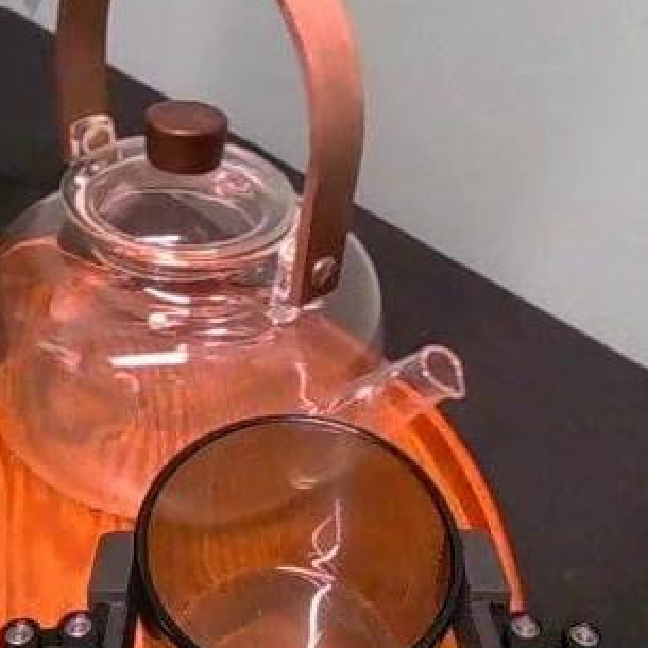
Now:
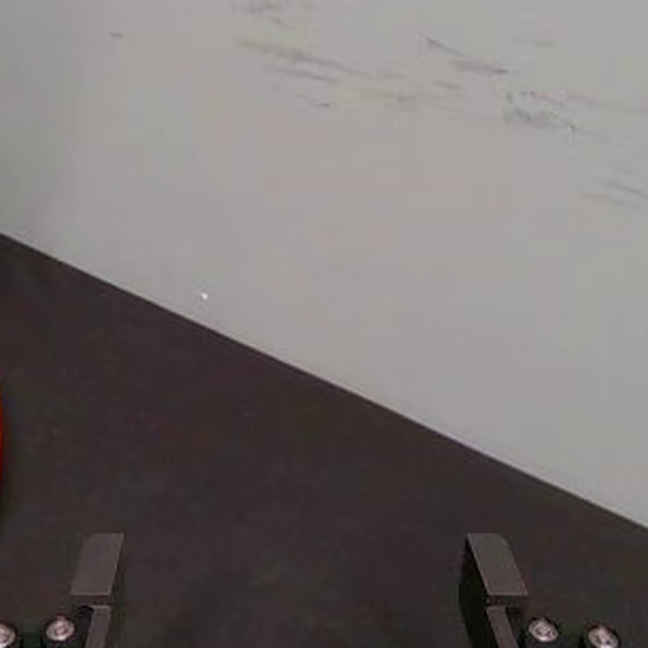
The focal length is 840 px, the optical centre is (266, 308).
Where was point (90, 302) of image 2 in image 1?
[571, 366]
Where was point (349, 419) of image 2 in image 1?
out of view
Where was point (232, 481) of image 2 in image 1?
out of view
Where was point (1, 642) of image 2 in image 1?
on the gripper
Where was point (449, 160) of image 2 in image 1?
out of view
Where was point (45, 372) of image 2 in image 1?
[536, 474]
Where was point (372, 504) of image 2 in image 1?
out of view
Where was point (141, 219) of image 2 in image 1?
out of view
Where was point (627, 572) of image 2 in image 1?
out of view
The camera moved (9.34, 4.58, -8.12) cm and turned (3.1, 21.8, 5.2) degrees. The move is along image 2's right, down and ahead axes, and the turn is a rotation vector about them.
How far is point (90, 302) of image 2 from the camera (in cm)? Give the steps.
Same point in image 1: (571, 366)
Lens distortion: small
Without the rotation = (571, 366) rotated by (-3.1, -21.8, -5.2) degrees = (246, 395)
Shift in x = 246 - 90 = 156 px
Pixels from centre = 246 - 266 = -20 px
Depth = (focal length * move right - pixels from centre * move ahead) / shift = (840 * 9.34 - (-20) * (-8.12)) / 156 = (7845.6 - 162.4) / 156 = 7683.2 / 156 = 49.3 cm
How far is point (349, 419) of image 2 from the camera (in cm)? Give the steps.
Same point in image 1: out of view, so can't triangulate
Depth ~ 43.4 cm
